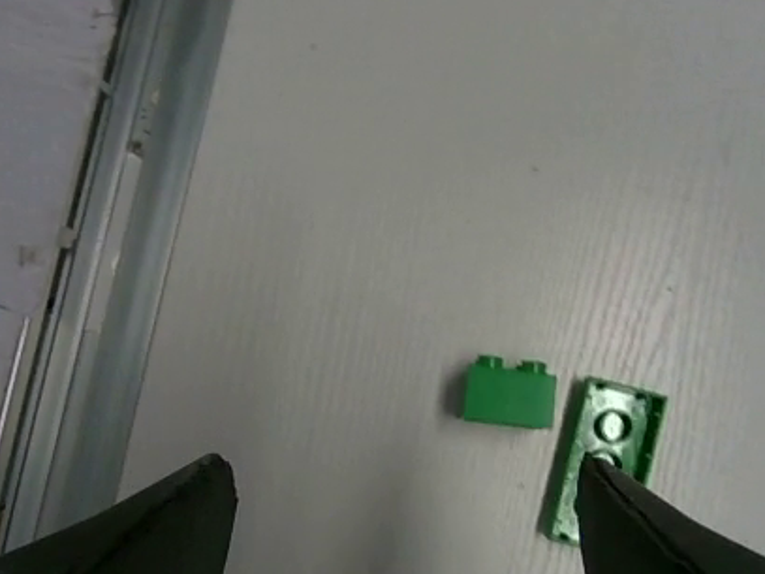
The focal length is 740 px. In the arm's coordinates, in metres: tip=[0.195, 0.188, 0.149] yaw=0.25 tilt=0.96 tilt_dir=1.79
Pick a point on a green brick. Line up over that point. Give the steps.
Green brick: at (508, 394)
Going straight down, the gripper lands at: (402, 461)
Gap right in the image ≈ 0.036 m
Gap up in the image ≈ 0.025 m
Image right, in the arm's axes = (cos(yaw), sin(yaw)) = (cos(0.25), sin(0.25)) = (0.969, 0.247)
Image up, in the arm's axes = (-sin(yaw), cos(yaw)) = (-0.247, 0.969)
Move = gap right · image right + gap up · image up = 0.036 · (0.969, 0.247) + 0.025 · (-0.247, 0.969) = (0.029, 0.033) m
Target = tip + move = (0.195, 0.188) + (0.029, 0.033) = (0.224, 0.221) m
Distance to move = √(0.029² + 0.033²) = 0.044 m
Already lined up (within 0.02 m)? 0.044 ≥ 0.02, so no
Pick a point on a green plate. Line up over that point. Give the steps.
Green plate: at (611, 426)
Going straight down, the gripper lands at: (402, 461)
Gap right in the image ≈ 0.081 m
Gap up in the image ≈ 0.014 m
Image right, in the arm's axes = (cos(yaw), sin(yaw)) = (cos(0.25), sin(0.25)) = (0.969, 0.247)
Image up, in the arm's axes = (-sin(yaw), cos(yaw)) = (-0.247, 0.969)
Move = gap right · image right + gap up · image up = 0.081 · (0.969, 0.247) + 0.014 · (-0.247, 0.969) = (0.075, 0.034) m
Target = tip + move = (0.195, 0.188) + (0.075, 0.034) = (0.270, 0.222) m
Distance to move = √(0.075² + 0.034²) = 0.082 m
Already lined up (within 0.02 m)? 0.082 ≥ 0.02, so no
